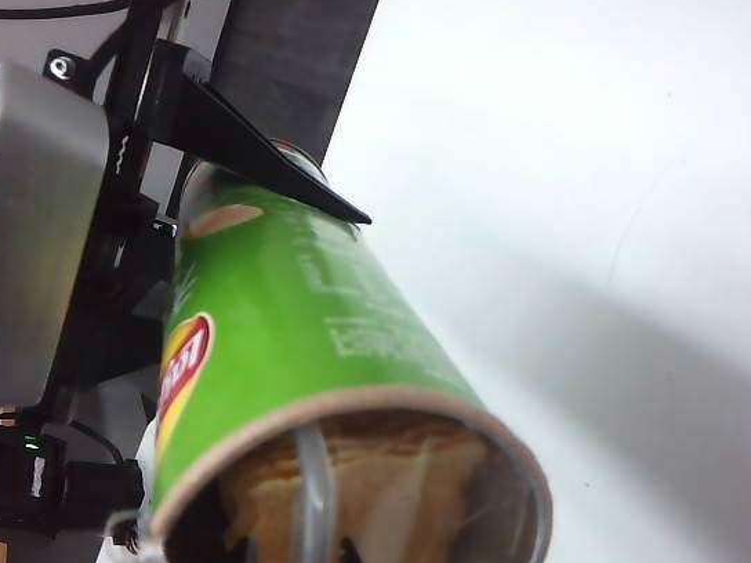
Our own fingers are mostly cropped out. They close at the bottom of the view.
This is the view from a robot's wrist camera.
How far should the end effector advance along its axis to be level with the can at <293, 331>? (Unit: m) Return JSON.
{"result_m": 0.04}
